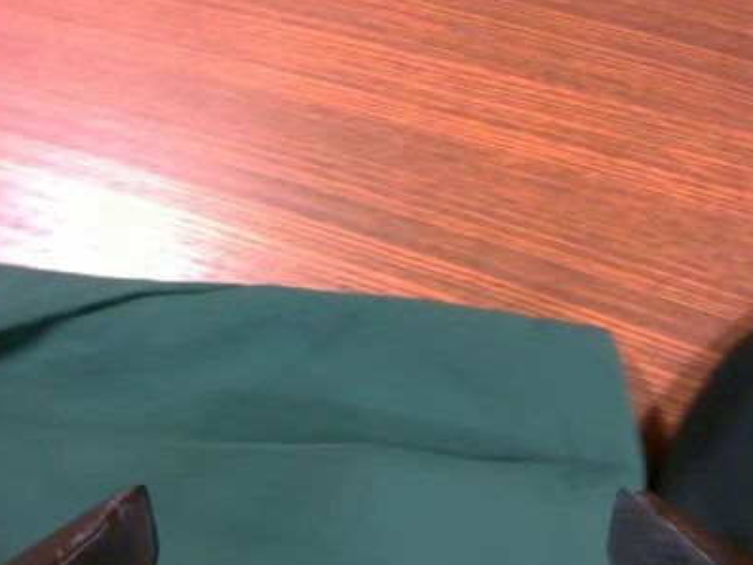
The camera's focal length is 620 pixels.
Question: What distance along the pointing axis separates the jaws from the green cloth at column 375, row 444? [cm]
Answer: 10.2

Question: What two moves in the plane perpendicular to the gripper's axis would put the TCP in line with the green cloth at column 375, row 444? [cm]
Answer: left 0.8, down 6.6

